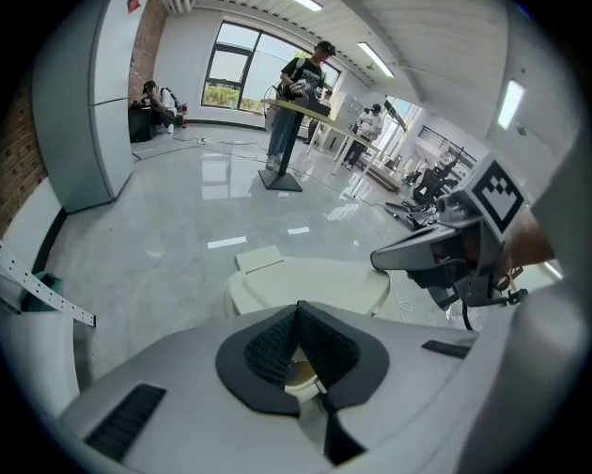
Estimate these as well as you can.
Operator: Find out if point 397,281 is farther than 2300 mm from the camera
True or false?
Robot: false
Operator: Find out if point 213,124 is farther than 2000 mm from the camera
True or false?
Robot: true
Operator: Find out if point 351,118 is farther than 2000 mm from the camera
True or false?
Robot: true
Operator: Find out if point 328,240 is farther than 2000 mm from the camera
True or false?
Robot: false
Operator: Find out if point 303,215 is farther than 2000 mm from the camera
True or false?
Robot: false
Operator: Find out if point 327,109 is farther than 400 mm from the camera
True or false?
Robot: true
